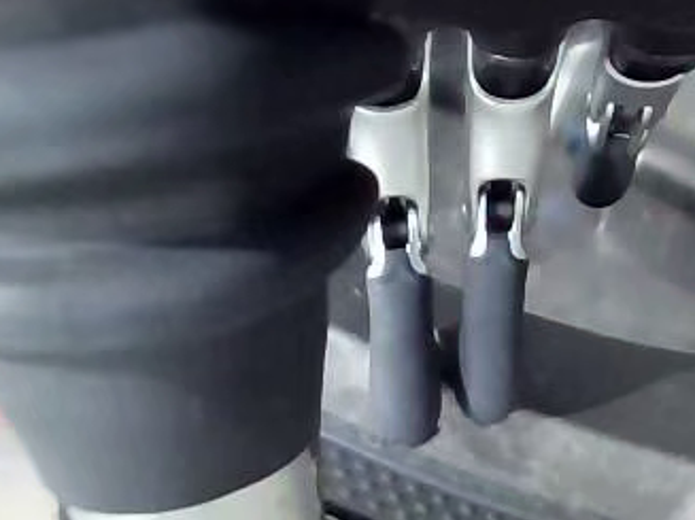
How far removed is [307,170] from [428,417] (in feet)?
0.26

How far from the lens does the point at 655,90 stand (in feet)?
0.38

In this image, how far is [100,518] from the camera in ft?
0.21

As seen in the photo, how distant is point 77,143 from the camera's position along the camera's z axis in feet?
0.15

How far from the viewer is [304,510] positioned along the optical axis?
0.07 metres

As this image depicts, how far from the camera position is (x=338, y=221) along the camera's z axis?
2.30 inches

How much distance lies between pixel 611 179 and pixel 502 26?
0.07 metres

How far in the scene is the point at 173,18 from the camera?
0.148 feet

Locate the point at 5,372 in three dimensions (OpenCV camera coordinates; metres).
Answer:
(-0.029, 0.010, 0.057)

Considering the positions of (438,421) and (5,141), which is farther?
(438,421)

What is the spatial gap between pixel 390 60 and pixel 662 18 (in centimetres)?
4.1

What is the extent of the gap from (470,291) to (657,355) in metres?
0.07

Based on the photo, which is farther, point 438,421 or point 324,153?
point 438,421

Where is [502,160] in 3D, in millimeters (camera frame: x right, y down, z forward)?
(29, -19, 122)

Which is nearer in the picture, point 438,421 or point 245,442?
point 245,442

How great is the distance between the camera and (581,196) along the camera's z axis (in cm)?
14.2

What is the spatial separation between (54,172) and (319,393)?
3.6cm

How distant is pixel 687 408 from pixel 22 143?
0.477 ft

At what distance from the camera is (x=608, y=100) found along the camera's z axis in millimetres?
124

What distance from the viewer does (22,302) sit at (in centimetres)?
5.3

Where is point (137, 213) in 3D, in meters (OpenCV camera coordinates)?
(-0.015, -0.003, 0.050)
